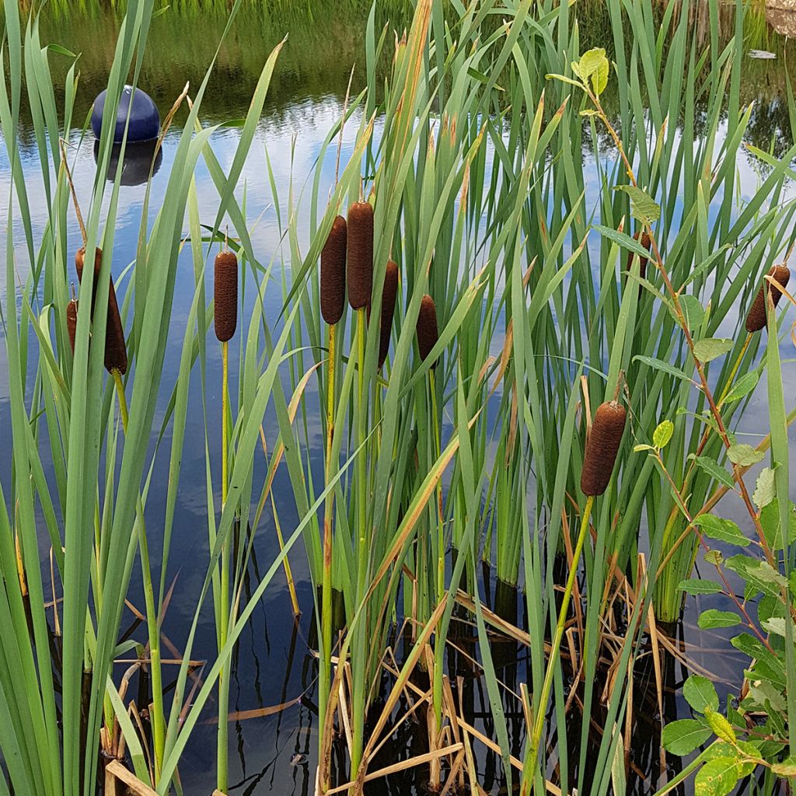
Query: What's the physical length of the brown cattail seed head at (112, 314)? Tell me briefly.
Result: 0.16 m end to end.
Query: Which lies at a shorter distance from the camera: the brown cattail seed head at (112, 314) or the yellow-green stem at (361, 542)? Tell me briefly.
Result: Should be the brown cattail seed head.
